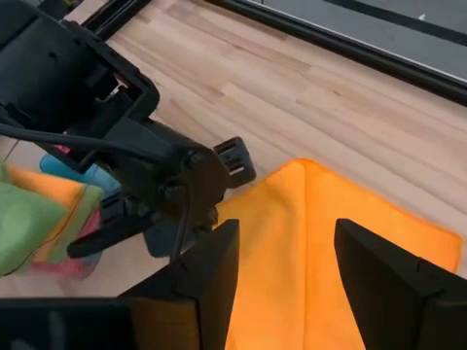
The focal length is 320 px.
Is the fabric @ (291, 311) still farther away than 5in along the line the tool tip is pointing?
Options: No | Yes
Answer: Yes
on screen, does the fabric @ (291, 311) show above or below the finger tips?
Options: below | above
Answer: below
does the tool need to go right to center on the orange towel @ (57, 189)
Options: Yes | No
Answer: No
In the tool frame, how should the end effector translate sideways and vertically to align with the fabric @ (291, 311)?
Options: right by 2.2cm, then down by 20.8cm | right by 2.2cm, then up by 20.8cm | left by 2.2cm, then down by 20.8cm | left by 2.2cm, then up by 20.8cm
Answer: right by 2.2cm, then down by 20.8cm
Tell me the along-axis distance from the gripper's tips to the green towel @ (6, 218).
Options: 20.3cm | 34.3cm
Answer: 20.3cm
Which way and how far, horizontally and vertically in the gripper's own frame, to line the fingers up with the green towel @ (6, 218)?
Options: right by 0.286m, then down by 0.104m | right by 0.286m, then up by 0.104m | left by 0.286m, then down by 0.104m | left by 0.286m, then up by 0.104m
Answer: left by 0.286m, then down by 0.104m
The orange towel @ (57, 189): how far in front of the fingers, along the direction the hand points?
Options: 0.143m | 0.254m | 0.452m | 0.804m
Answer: 0.254m
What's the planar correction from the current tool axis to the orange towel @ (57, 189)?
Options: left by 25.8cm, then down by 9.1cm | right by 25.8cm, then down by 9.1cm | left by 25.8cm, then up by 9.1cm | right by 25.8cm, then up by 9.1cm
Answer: left by 25.8cm, then down by 9.1cm
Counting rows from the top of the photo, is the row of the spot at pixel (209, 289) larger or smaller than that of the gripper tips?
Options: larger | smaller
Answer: larger
